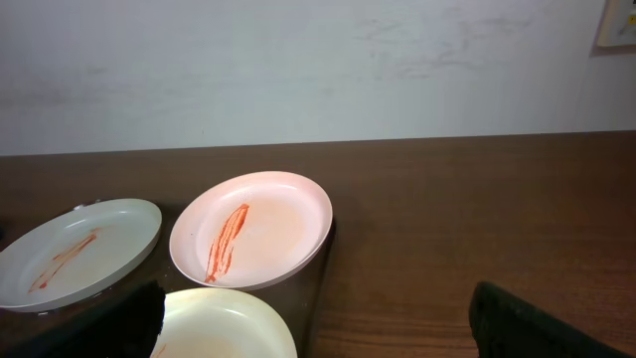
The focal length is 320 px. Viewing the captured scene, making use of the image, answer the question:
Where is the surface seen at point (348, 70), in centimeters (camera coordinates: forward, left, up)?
(55.8, -5.7, 18.6)

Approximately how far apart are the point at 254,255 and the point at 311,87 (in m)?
0.342

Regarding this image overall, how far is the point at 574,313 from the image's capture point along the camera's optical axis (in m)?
0.260

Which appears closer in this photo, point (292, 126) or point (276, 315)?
point (276, 315)

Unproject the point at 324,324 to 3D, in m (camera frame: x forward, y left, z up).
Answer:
(0.277, -0.008, -0.126)

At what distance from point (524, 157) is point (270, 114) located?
0.436 meters

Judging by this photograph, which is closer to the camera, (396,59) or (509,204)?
(509,204)

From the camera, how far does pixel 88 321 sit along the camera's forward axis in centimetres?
6.7

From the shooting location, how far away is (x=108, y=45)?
1.954ft

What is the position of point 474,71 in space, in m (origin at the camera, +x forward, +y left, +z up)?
(0.532, -0.265, 0.177)

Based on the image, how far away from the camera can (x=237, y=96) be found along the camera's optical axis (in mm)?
609

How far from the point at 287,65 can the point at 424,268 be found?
0.411m

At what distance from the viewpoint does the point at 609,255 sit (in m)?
0.311

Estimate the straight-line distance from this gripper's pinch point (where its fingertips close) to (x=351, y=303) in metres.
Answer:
0.216

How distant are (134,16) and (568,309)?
2.375 ft

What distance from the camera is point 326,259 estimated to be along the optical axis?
13.64 inches

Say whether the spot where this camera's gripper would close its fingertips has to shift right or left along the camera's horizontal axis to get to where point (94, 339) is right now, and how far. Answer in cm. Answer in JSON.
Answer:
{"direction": "left", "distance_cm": 4.6}

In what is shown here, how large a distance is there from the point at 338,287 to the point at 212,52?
471 millimetres

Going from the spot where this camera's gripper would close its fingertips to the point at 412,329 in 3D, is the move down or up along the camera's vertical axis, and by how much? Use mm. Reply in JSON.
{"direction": "down", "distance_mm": 90}

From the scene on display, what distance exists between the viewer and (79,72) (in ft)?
2.066

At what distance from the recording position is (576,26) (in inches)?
18.96

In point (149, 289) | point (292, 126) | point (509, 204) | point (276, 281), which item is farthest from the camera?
point (292, 126)

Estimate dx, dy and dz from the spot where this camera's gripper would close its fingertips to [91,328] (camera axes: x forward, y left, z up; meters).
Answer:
(-0.028, 0.046, 0.003)

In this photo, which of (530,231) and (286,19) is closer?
(530,231)

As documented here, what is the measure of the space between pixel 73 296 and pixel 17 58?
58.8 cm

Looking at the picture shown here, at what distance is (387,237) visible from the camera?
0.368 m

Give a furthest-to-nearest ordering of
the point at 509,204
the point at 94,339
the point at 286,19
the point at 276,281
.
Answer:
the point at 286,19, the point at 509,204, the point at 276,281, the point at 94,339
